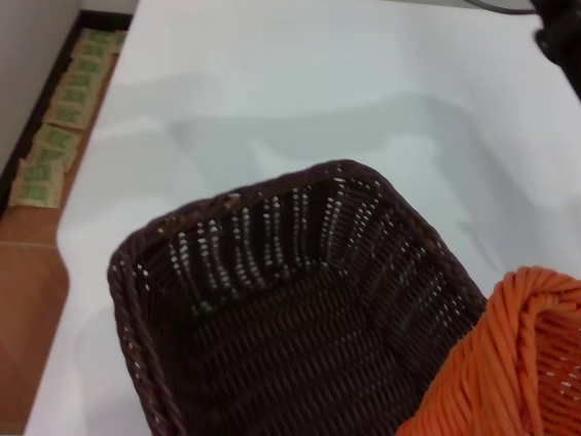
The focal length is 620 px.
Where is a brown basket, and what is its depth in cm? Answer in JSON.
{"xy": [291, 304], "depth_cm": 47.4}
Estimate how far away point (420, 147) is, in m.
0.617
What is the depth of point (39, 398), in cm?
41.7
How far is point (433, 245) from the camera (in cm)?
41.8
